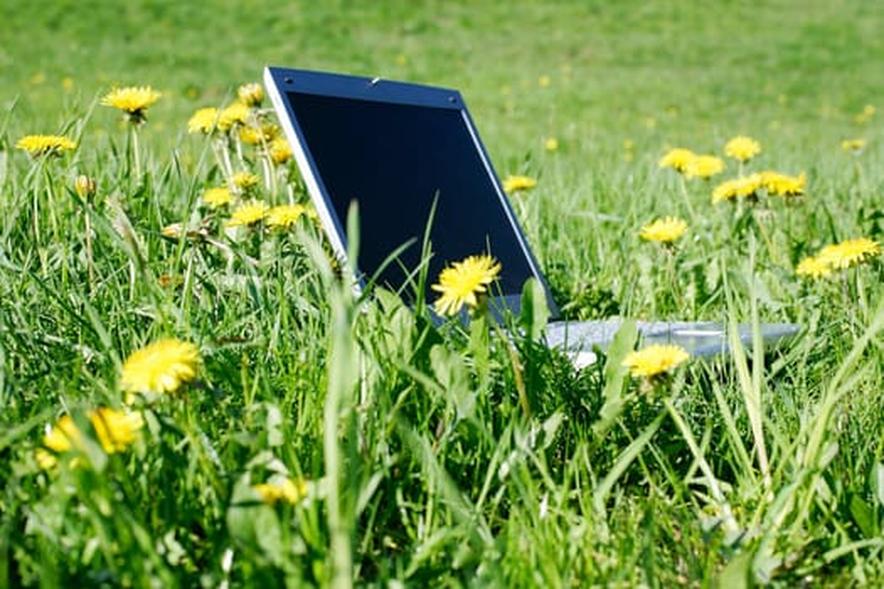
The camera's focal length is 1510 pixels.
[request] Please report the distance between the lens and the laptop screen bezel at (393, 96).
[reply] 4.5 ft, roughly.
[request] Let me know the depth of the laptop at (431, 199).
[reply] It's roughly 4.3 ft from the lens.
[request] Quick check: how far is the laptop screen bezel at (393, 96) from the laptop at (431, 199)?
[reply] It's about 0.4 ft.
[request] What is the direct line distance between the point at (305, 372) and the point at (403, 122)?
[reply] roughly 1.2 ft
